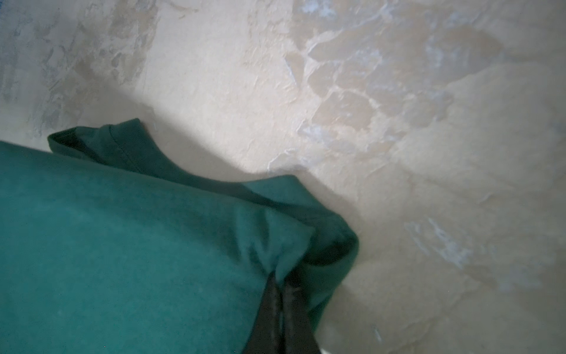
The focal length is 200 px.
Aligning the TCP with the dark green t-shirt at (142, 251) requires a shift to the left.
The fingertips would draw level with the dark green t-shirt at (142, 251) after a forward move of 17 mm.
